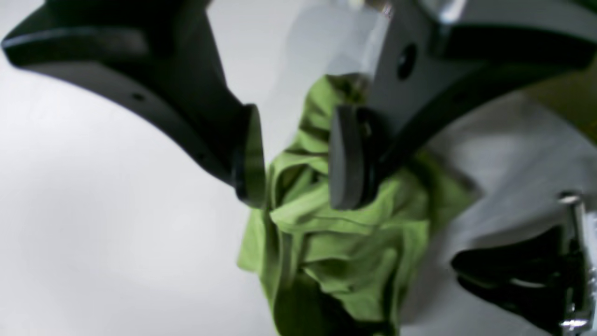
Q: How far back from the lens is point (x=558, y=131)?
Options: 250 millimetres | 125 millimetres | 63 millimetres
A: 250 millimetres
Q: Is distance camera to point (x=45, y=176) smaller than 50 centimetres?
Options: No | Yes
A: Yes
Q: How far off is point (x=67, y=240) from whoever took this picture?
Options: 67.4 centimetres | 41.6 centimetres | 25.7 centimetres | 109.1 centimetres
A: 25.7 centimetres
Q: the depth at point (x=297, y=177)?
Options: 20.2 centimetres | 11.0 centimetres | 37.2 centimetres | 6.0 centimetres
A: 20.2 centimetres
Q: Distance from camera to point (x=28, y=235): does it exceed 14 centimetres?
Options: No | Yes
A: Yes
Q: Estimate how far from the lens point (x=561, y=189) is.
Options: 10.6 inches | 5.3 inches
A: 10.6 inches
